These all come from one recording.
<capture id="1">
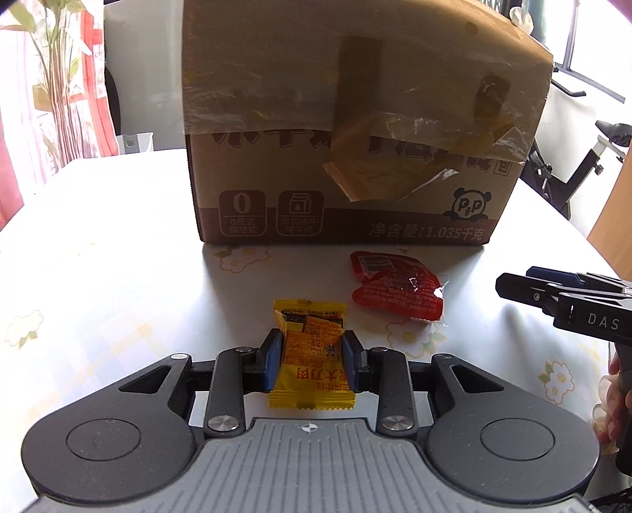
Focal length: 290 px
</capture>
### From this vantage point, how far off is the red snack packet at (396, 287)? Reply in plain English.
The red snack packet at (396, 287) is at a depth of 20.0 cm.

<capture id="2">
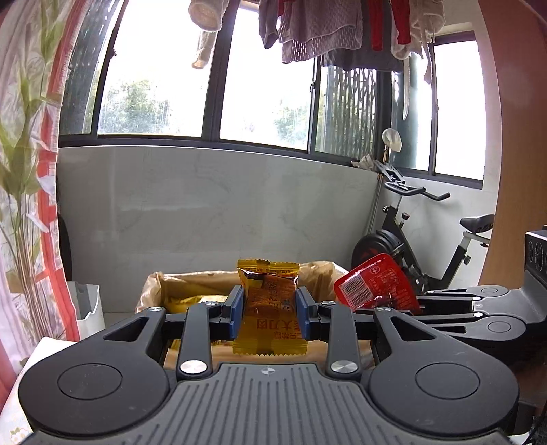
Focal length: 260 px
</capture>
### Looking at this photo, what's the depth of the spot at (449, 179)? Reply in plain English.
The spot at (449, 179) lies at roughly 151.6 cm from the camera.

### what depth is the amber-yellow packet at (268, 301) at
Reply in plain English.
The camera sees the amber-yellow packet at (268, 301) at a depth of 14.4 cm.

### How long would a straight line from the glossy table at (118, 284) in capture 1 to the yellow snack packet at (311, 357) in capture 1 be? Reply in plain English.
The vector from the glossy table at (118, 284) in capture 1 to the yellow snack packet at (311, 357) in capture 1 has a length of 16.5 cm.

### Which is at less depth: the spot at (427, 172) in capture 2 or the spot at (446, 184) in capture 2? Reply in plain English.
From the camera's viewpoint, the closer of the spot at (427, 172) in capture 2 and the spot at (446, 184) in capture 2 is the spot at (446, 184) in capture 2.

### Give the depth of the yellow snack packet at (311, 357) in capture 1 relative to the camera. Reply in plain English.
The estimated depth of the yellow snack packet at (311, 357) in capture 1 from the camera is 14.2 cm.

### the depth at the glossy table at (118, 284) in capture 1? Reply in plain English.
The glossy table at (118, 284) in capture 1 appears at a camera distance of 19.8 cm.

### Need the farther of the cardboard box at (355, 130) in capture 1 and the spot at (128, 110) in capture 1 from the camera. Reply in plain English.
Between the cardboard box at (355, 130) in capture 1 and the spot at (128, 110) in capture 1, the object deeper in the scene is the spot at (128, 110) in capture 1.

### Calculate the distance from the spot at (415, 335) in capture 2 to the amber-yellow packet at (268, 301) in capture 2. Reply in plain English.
A string stretched from the spot at (415, 335) in capture 2 to the amber-yellow packet at (268, 301) in capture 2 would measure 8.6 cm.

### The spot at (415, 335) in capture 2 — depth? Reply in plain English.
From where the picture was taken, the spot at (415, 335) in capture 2 is about 7.6 cm away.

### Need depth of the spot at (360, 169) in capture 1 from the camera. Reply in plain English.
From where the picture was taken, the spot at (360, 169) in capture 1 is about 18.7 cm away.

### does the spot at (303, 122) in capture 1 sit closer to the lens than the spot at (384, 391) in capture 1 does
No.

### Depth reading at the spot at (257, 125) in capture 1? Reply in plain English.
The spot at (257, 125) in capture 1 appears at a camera distance of 17.6 cm.

